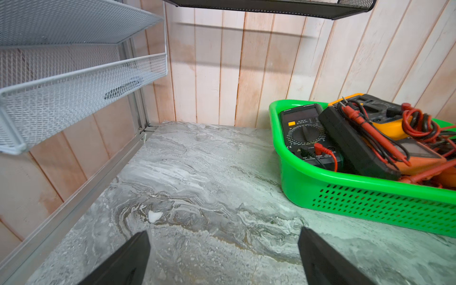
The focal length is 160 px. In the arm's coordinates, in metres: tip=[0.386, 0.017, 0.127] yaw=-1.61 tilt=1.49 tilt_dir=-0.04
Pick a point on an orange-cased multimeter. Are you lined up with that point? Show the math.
Orange-cased multimeter: pixel (383, 112)
Spot straight below the gripper: below the image
Offset right in the image ≈ 0.250 m
Offset up in the image ≈ 0.183 m
Image right, in the arm's axes = (cos(yaw), sin(yaw)) = (cos(-1.61), sin(-1.61)) = (-0.039, -0.999)
Image up, in the arm's axes = (-sin(yaw), cos(yaw)) = (0.999, -0.039)
Move = offset right · image right + offset up · image up = 0.250 · (-0.039, -0.999) + 0.183 · (0.999, -0.039) = (0.173, -0.257) m
New position = tip + move = (0.386, 0.017) + (0.173, -0.257) = (0.559, -0.240) m
Distance to move = √(0.173² + (-0.257)²) = 0.310 m
Lined up (within 0.02 m)? 0.310 ≥ 0.02, so no
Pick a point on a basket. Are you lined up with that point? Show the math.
Basket: pixel (388, 208)
Spot straight below the gripper: below the image
Offset right in the image ≈ 0.223 m
Offset up in the image ≈ 0.085 m
Image right, in the arm's axes = (cos(yaw), sin(yaw)) = (cos(-1.61), sin(-1.61)) = (-0.039, -0.999)
Image up, in the arm's axes = (-sin(yaw), cos(yaw)) = (0.999, -0.039)
Move = offset right · image right + offset up · image up = 0.223 · (-0.039, -0.999) + 0.085 · (0.999, -0.039) = (0.076, -0.226) m
New position = tip + move = (0.386, 0.017) + (0.076, -0.226) = (0.462, -0.209) m
Distance to move = √(0.076² + (-0.226)²) = 0.238 m
Lined up (within 0.02 m)? 0.238 ≥ 0.02, so no
